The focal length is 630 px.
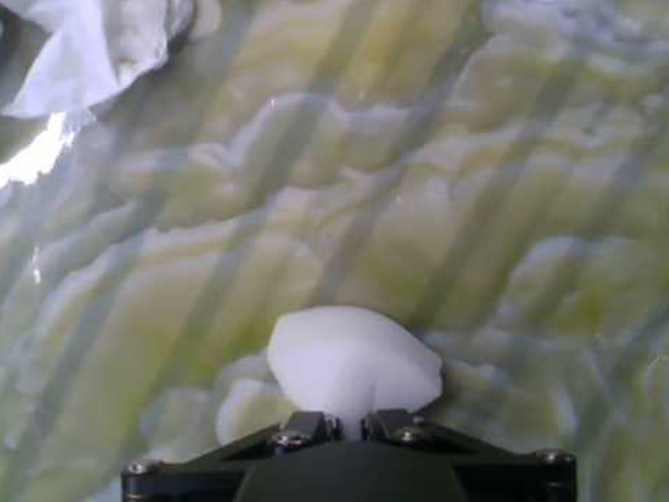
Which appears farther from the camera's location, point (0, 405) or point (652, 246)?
point (0, 405)

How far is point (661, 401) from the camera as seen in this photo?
247mm

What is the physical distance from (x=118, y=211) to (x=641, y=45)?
207 millimetres

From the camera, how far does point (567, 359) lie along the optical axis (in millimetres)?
248

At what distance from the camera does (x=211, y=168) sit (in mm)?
249

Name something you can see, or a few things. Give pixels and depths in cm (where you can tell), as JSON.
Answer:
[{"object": "glossy yellow-green tabletop", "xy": [581, 209], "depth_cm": 23.8}, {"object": "white sponge", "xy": [355, 366]}, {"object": "crumpled white scrap", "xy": [90, 49]}]

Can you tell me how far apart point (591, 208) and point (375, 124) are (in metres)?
0.088

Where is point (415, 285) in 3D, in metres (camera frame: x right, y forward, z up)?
(0.032, 0.249, -0.014)

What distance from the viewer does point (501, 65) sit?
233 mm

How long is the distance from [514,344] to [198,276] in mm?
128

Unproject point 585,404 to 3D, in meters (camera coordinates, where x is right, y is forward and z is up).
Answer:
(0.100, 0.250, -0.061)

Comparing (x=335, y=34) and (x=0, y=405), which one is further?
(x=0, y=405)

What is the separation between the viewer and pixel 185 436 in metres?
0.264

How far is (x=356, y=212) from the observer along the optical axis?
0.247 meters

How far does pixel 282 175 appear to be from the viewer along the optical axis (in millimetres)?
247

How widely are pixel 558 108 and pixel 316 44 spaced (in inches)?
3.70

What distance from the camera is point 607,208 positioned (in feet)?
0.777
